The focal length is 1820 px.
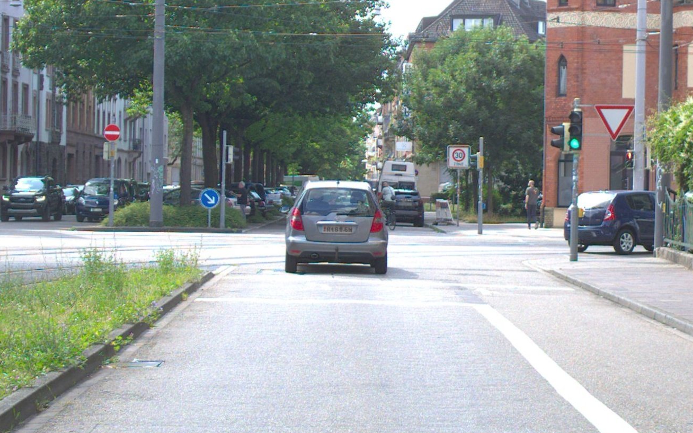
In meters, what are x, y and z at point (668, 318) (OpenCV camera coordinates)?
(3.94, 1.24, 22.13)

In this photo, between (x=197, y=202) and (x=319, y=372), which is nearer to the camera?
(x=319, y=372)

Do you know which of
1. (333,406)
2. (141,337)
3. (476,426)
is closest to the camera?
(476,426)

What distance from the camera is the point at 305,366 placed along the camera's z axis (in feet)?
50.8

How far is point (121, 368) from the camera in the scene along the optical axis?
15283 mm

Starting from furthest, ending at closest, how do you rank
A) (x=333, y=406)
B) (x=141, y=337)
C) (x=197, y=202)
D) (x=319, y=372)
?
(x=197, y=202) > (x=141, y=337) > (x=319, y=372) > (x=333, y=406)

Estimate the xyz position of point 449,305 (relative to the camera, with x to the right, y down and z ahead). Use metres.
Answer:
(1.29, 1.11, 22.89)

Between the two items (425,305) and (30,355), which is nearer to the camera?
(30,355)

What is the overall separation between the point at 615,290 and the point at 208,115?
41496 millimetres

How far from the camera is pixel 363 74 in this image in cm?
7661

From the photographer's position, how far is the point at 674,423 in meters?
12.3

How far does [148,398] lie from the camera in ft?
42.8

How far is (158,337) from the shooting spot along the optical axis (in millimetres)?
18048

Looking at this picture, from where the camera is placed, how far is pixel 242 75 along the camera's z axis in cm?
6918

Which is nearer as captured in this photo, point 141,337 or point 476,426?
point 476,426

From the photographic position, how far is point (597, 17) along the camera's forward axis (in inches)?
2715

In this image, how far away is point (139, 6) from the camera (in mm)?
63281

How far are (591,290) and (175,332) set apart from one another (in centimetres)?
1053

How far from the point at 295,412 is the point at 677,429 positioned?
102 inches

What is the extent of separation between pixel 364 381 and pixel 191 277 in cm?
1048

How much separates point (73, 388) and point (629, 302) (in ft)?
43.4

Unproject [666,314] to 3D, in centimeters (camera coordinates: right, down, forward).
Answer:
(400, 121, 2267)

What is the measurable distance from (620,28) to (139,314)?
173ft
